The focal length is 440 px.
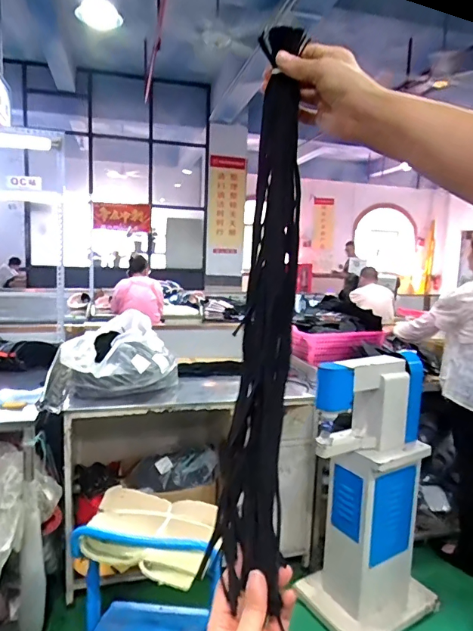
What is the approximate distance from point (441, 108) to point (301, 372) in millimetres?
1693

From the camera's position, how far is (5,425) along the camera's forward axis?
4.564ft

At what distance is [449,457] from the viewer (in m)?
2.351

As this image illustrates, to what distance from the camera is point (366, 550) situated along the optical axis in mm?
1575

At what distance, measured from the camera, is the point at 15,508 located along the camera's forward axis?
1.416m

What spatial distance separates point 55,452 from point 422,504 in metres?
1.795

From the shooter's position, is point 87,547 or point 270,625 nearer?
point 270,625

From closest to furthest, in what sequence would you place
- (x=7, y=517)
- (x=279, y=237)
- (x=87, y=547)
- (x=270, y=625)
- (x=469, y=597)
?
1. (x=270, y=625)
2. (x=279, y=237)
3. (x=87, y=547)
4. (x=7, y=517)
5. (x=469, y=597)

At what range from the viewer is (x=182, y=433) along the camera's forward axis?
2159 mm

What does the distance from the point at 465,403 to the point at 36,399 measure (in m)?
1.718

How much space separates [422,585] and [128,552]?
4.236 ft

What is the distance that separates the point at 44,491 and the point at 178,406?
20.83 inches

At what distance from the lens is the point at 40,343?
202.1cm

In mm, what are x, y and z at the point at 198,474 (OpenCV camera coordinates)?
(-165, 682, 1897)

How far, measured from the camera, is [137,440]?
2.116 metres

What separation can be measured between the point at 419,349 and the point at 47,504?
1.687 m

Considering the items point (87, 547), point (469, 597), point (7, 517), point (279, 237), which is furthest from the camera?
point (469, 597)

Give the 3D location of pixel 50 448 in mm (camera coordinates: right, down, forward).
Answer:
(-656, 467, 1549)

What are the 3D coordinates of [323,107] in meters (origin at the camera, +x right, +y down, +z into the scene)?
(0.091, -0.216, 0.458)

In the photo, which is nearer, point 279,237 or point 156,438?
point 279,237

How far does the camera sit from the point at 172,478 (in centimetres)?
184.0

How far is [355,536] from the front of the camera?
5.144ft

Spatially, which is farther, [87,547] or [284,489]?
[284,489]
